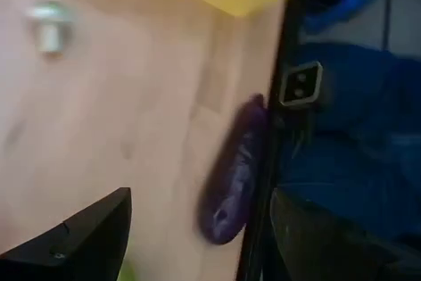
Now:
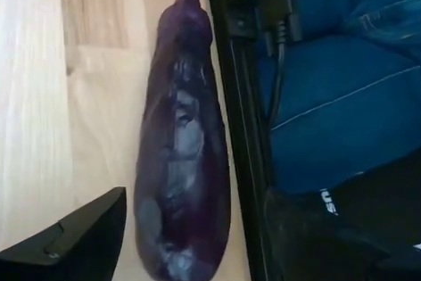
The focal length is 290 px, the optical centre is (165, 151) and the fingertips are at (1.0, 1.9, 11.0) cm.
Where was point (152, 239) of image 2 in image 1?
[211, 212]
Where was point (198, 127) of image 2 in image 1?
[248, 169]
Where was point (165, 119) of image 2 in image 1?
[231, 158]
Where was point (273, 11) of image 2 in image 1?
[300, 122]
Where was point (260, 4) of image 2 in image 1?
[294, 115]
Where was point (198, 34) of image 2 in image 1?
[259, 122]
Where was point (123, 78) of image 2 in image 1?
[214, 128]
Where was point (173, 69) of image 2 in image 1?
[242, 136]
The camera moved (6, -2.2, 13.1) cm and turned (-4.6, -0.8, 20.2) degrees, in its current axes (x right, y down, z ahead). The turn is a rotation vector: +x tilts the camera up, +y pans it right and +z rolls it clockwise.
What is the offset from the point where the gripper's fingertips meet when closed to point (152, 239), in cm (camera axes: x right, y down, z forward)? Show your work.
Same point in image 1: (211, 212)
Lens distortion: small
Without the rotation = (211, 212) rotated by (4.6, 0.8, -20.2) degrees = (229, 169)
Disparity in x = 229 - 152 = 77 px
Pixels from centre = 229 - 165 = 64 px
Depth = (focal length * move right - pixels from centre * move ahead) / disparity = (290 * 6 - 64 * 13.1) / 77 = (1740 - 838.4) / 77 = 901.6 / 77 = 11.7 cm
Right of the camera = (x - centre x) * depth / focal length = (152 - 165) * 11.7 / 290 = -0.5 cm
Down from the camera = (y - centre y) * depth / focal length = (239 - 151) * 11.7 / 290 = 3.6 cm
From the fingertips = (right, down, depth) - fingertips = (-0.5, 3.6, 11.7) - (1.0, 1.9, 11.0) = (-1.5, 1.7, 0.7) cm
Between the fingers? no
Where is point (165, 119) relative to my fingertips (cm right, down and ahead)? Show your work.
Same point in image 1: (231, 158)
Lens distortion: small
Without the rotation = (231, 158) rotated by (4.6, 0.8, -20.2) degrees = (230, 111)
Disparity in x = 230 - 165 = 65 px
Pixels from centre = 230 - 165 = 65 px
Depth = (focal length * move right - pixels from centre * move ahead) / disparity = (290 * 6 - 65 * 13.1) / 65 = (1740 - 851.5) / 65 = 888.5 / 65 = 13.7 cm
Right of the camera = (x - centre x) * depth / focal length = (165 - 165) * 13.7 / 290 = 0.0 cm
Down from the camera = (y - centre y) * depth / focal length = (119 - 151) * 13.7 / 290 = -1.5 cm
From the fingertips = (right, down, depth) - fingertips = (0.0, -1.5, 13.7) - (1.0, 1.9, 11.0) = (-1.0, -3.4, 2.7) cm
Between the fingers? no
